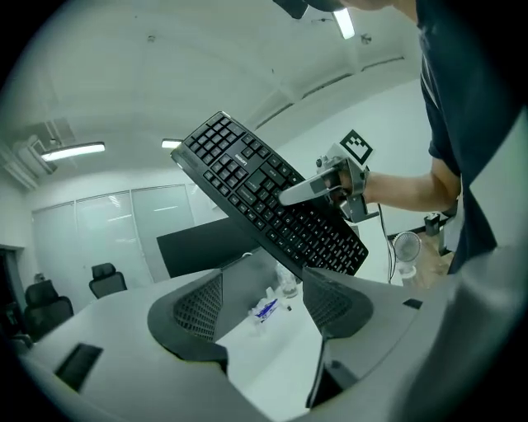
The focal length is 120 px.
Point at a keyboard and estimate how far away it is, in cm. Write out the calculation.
Location: (237, 171)
Opposite edges: (244, 232), (300, 175)
Span in the image = √((300 - 244)² + (232 - 175)²) = 80 px
True span ≈ 13.6 cm
Distance from the camera = focal length × true span / span in the image = 120 × 13.6 / 80 = 20.4 cm
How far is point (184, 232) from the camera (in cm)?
51.9
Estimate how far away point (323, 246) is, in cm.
20.5
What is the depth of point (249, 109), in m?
2.452
